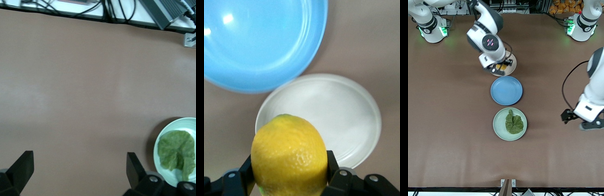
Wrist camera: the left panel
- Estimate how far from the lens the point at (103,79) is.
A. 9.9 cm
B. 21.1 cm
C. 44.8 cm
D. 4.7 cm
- C
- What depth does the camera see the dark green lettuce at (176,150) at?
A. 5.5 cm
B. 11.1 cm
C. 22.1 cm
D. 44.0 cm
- D
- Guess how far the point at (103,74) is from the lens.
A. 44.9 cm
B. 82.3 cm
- A
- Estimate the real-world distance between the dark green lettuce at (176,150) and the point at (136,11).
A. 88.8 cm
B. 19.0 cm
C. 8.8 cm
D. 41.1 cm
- D
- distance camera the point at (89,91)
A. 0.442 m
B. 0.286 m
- A
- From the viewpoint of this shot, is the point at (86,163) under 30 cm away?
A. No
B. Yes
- A
